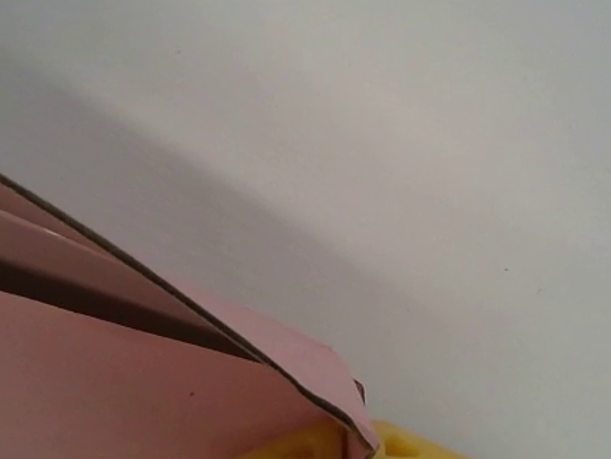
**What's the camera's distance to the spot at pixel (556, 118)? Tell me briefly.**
31.3 cm, roughly.

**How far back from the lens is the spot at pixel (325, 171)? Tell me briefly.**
The depth is 24.8 cm.

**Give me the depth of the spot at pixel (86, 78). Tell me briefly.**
The depth is 23.1 cm.

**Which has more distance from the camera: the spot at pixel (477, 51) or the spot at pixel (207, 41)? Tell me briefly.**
I'd go with the spot at pixel (477, 51).

